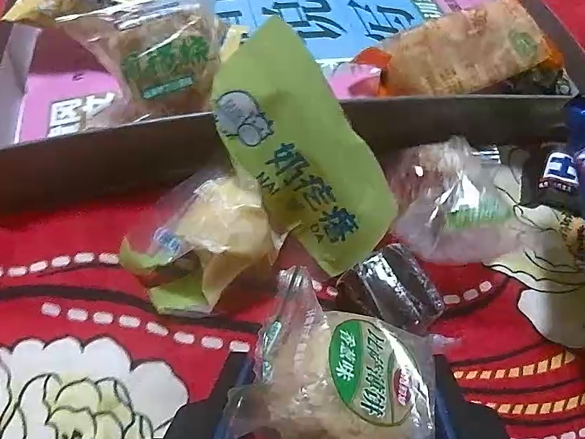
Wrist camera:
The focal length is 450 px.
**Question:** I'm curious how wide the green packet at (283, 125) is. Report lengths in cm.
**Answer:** ~3.3 centimeters

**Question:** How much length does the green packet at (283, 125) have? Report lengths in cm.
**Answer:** ~7.6 centimeters

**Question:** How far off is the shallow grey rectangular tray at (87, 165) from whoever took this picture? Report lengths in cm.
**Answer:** ~13.5 centimeters

